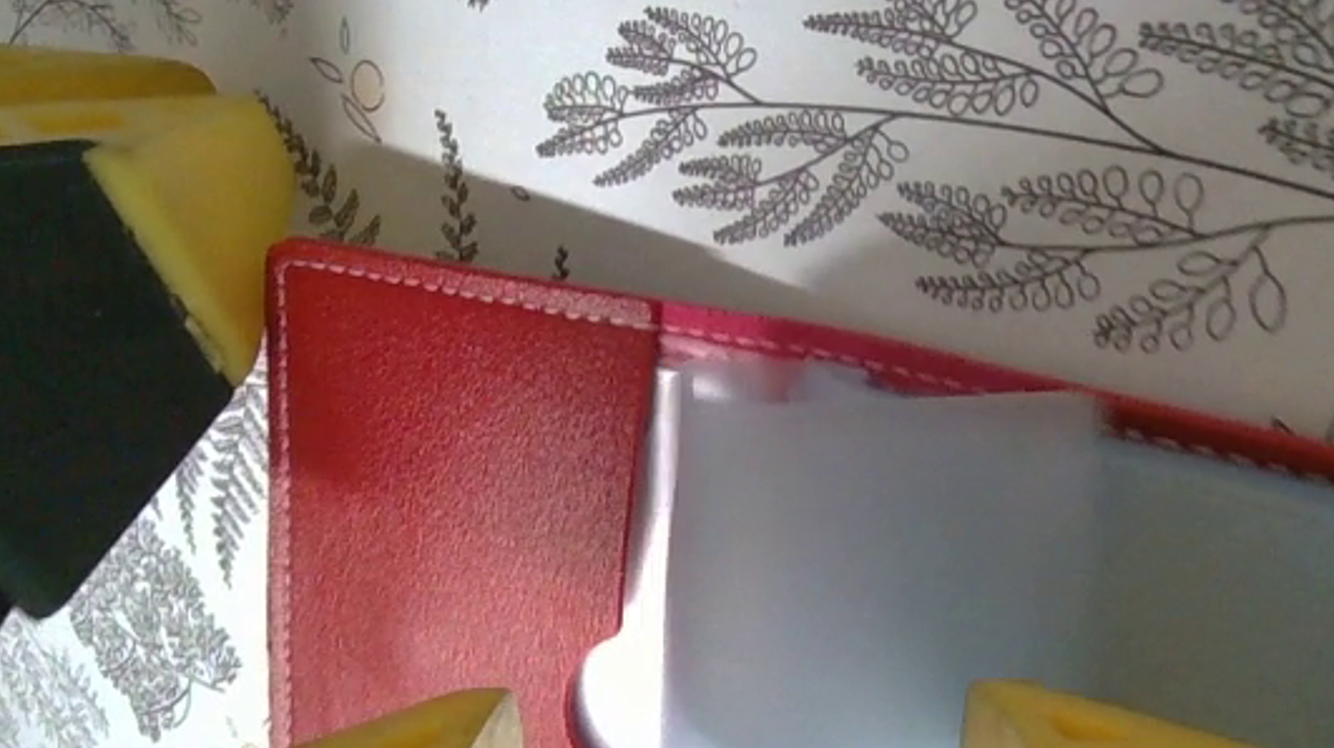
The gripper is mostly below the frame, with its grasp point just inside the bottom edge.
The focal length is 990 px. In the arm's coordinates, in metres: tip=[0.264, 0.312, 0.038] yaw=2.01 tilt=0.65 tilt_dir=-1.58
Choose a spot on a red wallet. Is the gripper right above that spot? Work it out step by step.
Red wallet: pixel (458, 407)
Going straight down, the gripper lands at: (787, 692)
Error right in the image ~ -0.051 m
Error up in the image ~ 0.024 m
Image right, in the arm's axes = (cos(yaw), sin(yaw)) = (cos(2.01), sin(2.01)) = (-0.425, 0.905)
Image up, in the arm's axes = (-sin(yaw), cos(yaw)) = (-0.905, -0.425)
Move = error right * image right + error up * image up = -0.051 * (-0.425, 0.905) + 0.024 * (-0.905, -0.425) = (0.000, -0.056) m
New position = tip + move = (0.264, 0.312) + (0.000, -0.056) = (0.264, 0.256) m
Distance to move = sqrt(0.000**2 + (-0.056)**2) = 0.056 m
Lined up (within 0.02 m)? 0.056 >= 0.02, so no
